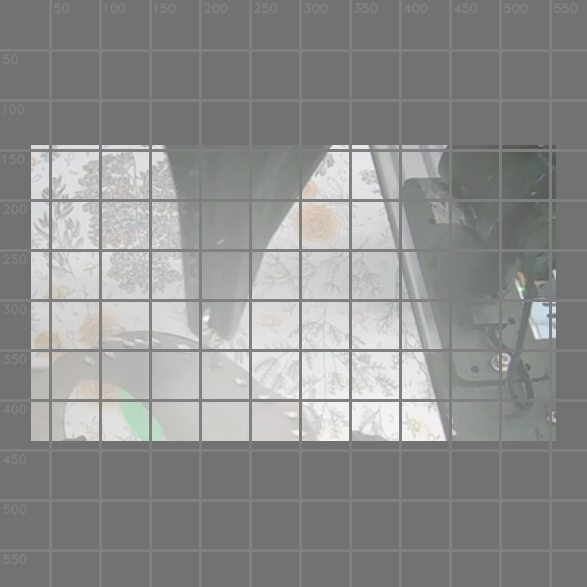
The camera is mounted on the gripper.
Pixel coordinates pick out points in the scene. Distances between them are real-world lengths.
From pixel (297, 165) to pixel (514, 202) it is 27 centimeters.
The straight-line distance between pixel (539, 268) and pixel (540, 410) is 10 centimeters.
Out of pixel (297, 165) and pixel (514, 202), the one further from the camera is pixel (514, 202).
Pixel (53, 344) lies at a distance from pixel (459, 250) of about 31 centimeters.
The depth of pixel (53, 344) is 45 centimeters.
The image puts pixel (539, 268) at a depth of 47 centimeters.
